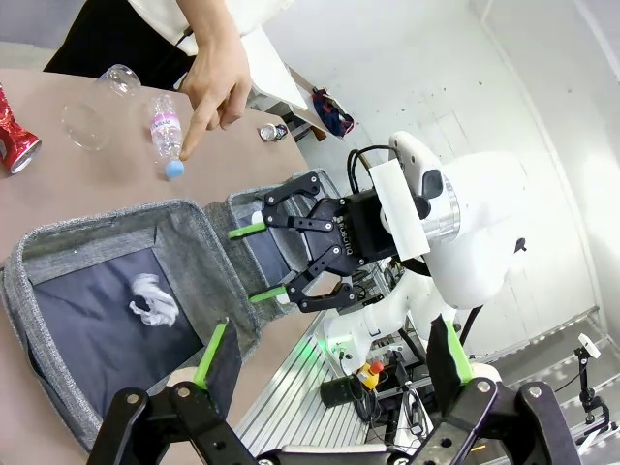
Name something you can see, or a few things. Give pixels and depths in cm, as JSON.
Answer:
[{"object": "bottle", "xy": [163, 136], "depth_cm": 54.1}]

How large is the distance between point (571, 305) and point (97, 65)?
469.4 centimetres

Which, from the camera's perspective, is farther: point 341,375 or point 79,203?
point 341,375

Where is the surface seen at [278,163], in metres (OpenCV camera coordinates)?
(-0.105, -0.224, 1.036)

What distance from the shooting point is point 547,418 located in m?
0.072

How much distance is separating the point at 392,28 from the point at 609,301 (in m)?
3.839

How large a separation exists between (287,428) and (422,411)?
704 millimetres

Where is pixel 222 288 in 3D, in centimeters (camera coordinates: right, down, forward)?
(-12.8, 7.1, 48.0)

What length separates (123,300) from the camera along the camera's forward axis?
1.256 ft

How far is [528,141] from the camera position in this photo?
321.0cm

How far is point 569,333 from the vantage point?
3303 mm

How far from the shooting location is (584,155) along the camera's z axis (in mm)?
2413

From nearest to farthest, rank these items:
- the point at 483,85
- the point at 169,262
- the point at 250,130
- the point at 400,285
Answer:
the point at 169,262
the point at 250,130
the point at 400,285
the point at 483,85

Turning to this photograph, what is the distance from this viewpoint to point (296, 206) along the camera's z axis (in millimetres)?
874

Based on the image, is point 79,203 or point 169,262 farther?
point 169,262

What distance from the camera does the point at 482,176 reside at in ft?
1.143

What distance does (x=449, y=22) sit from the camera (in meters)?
3.200

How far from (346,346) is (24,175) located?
97.7 cm
